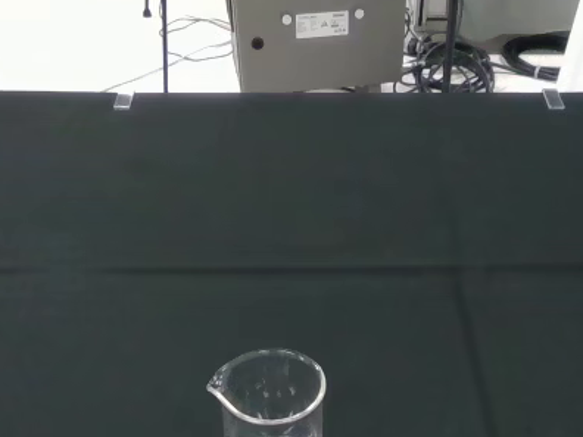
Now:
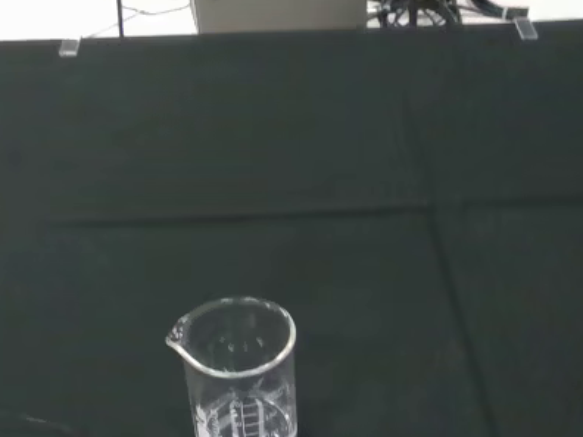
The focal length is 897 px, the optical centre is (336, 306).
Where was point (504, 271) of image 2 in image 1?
[522, 333]
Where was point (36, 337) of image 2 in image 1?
[84, 376]
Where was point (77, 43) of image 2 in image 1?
[130, 98]
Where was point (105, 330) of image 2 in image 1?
[148, 372]
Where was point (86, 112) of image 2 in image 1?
[137, 165]
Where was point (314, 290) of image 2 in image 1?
[343, 343]
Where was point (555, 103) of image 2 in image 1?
[578, 174]
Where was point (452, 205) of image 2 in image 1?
[476, 267]
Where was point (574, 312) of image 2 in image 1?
out of view
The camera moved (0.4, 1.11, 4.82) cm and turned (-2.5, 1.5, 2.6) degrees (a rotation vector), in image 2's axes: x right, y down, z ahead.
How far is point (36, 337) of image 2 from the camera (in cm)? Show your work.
In image 1: (84, 376)
Lens distortion: small
With the camera's turn undone = (84, 376) rotated by (2.5, -1.5, -2.6) degrees = (62, 349)
Parallax in x = 62 − 36 = 26 px
Pixels from centre = 62 − 336 = -274 px
Depth = (focal length × move right − pixels from centre × move ahead) ÷ parallax = (897 × 0.4 − (-274) × 4.82) ÷ 26 = (358.8 − (-1320.68)) ÷ 26 = 1679.48 ÷ 26 = 64.6 cm
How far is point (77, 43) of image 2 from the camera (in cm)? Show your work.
In image 1: (130, 98)
Lens distortion: small
With the camera's turn undone = (130, 98) rotated by (2.5, -1.5, -2.6) degrees = (92, 65)
Parallax in y = 65 − 43 = 22 px
Pixels from centre = 65 − 306 = -241 px
Depth = (focal length × move down − pixels from centre × move ahead) ÷ parallax = (897 × 1.11 − (-241) × 4.82) ÷ 22 = (995.67 − (-1161.62)) ÷ 22 = 2157.29 ÷ 22 = 98.1 cm
